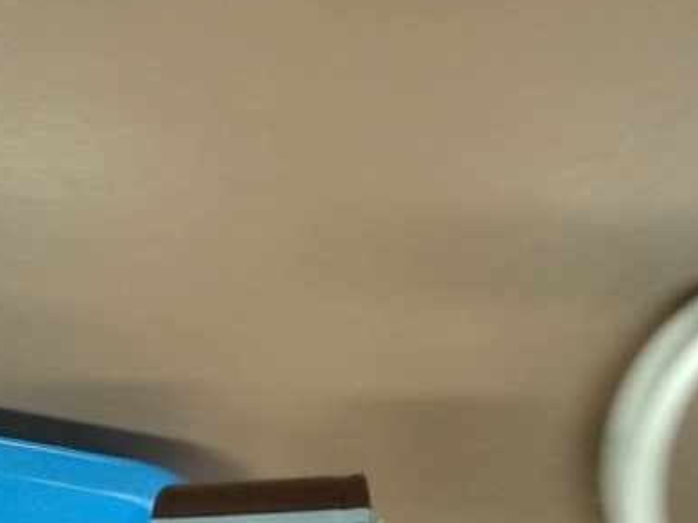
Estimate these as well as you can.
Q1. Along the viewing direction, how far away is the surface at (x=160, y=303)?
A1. The surface at (x=160, y=303) sits about 25.6 centimetres away.

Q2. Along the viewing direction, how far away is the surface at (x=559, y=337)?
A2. The surface at (x=559, y=337) sits about 26.5 centimetres away.

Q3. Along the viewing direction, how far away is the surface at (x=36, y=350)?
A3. The surface at (x=36, y=350) sits about 25.4 centimetres away.

